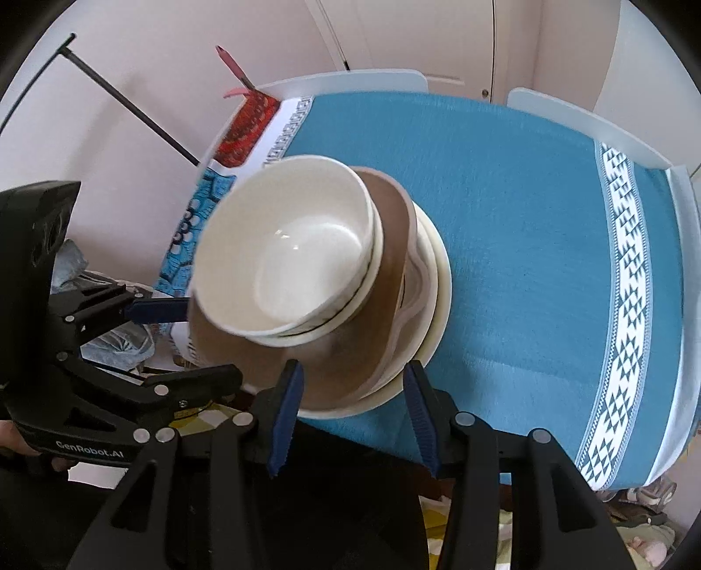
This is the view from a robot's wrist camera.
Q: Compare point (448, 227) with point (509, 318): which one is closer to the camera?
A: point (509, 318)
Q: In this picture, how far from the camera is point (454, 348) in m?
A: around 0.187 meters
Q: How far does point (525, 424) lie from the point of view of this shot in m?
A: around 0.156 meters
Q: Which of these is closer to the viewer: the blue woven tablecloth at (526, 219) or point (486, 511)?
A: point (486, 511)
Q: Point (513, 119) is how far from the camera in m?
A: around 0.203 meters
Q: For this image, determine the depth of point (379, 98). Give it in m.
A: around 0.258 meters
